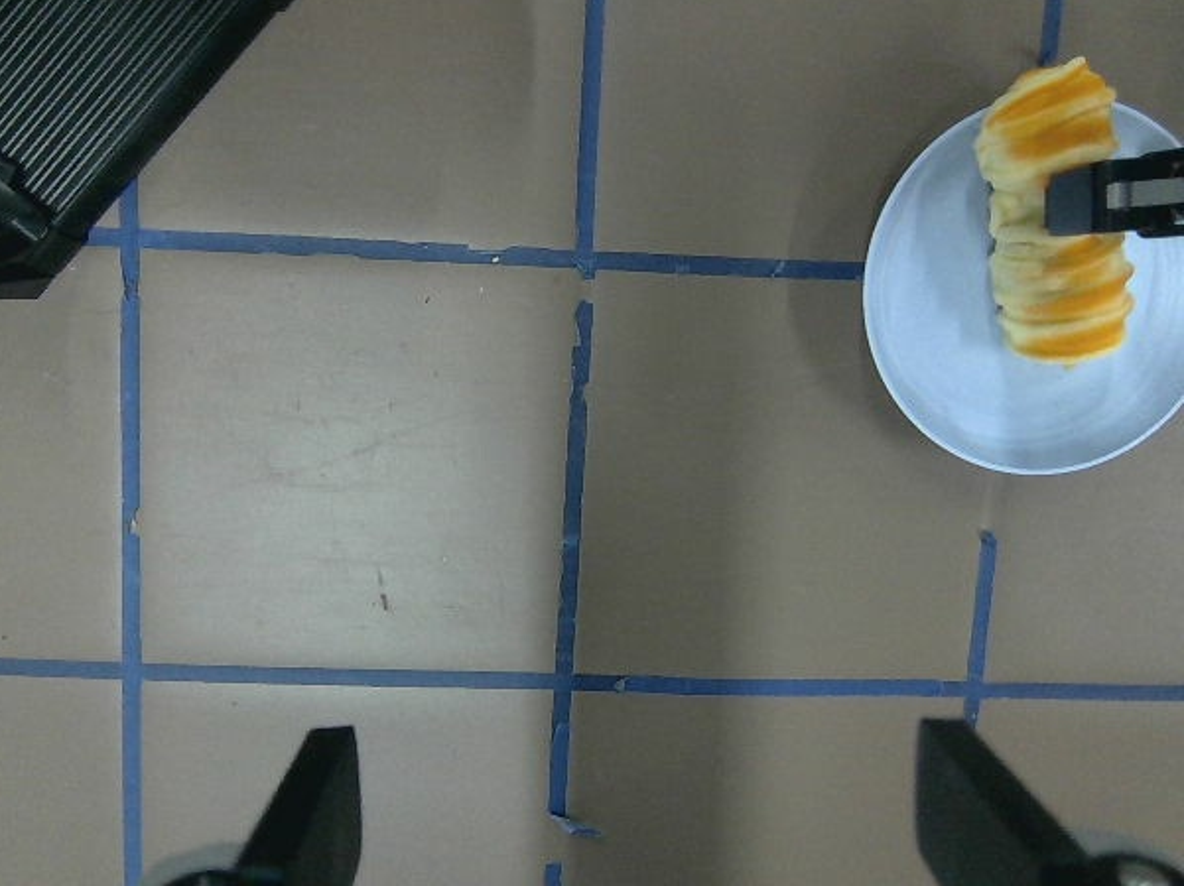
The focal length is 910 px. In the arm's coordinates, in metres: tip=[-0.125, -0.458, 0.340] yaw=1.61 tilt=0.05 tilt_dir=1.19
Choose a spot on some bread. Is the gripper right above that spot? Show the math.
Bread: at (1058, 286)
Going straight down, the gripper lands at: (551, 441)
Gap right in the picture ≈ 0.251 m
Gap up in the picture ≈ 0.082 m
Picture right, in the arm's axes = (cos(yaw), sin(yaw)) = (cos(1.61), sin(1.61)) = (-0.039, 0.999)
Picture up, in the arm's axes = (-sin(yaw), cos(yaw)) = (-0.999, -0.039)
Move = gap right × picture right + gap up × picture up = 0.251 × (-0.039, 0.999) + 0.082 × (-0.999, -0.039) = (-0.092, 0.248) m
Goal = tip + move = (-0.125, -0.458) + (-0.092, 0.248) = (-0.217, -0.210) m
Distance to move = √((-0.092)² + 0.248²) = 0.265 m
Lined up (within 0.02 m)? 0.265 ≥ 0.02, so no
